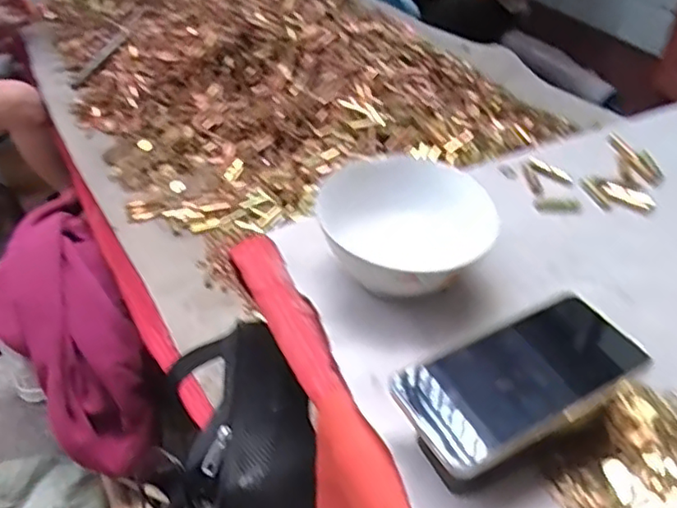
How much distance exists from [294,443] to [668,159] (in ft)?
1.666

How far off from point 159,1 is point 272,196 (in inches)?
31.04

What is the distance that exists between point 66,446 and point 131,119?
2.004 feet

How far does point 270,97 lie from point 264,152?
4.24 inches

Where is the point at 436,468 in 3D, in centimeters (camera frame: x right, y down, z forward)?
(6.5, 14.2, 42.4)

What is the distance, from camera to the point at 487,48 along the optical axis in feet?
4.746

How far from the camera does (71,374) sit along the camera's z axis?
91.4 cm

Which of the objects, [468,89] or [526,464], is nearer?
[526,464]

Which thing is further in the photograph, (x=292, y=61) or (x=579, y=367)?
(x=292, y=61)

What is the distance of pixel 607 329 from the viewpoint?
445mm

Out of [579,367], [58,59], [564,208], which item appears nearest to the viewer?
[579,367]

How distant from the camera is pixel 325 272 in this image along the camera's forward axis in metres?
0.549

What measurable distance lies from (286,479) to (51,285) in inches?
22.68

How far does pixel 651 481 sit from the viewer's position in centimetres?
41.9

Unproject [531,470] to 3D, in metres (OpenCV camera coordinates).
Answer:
(0.128, 0.145, 0.430)

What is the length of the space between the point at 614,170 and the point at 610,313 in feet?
0.706

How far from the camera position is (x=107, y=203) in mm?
1004

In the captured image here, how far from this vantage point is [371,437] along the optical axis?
0.442 metres

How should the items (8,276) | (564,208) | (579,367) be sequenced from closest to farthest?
(579,367)
(564,208)
(8,276)

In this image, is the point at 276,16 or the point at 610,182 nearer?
the point at 610,182

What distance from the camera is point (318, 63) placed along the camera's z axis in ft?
3.503

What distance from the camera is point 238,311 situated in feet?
2.644

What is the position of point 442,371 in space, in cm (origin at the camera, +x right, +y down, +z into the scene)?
(6.7, 7.7, 41.6)
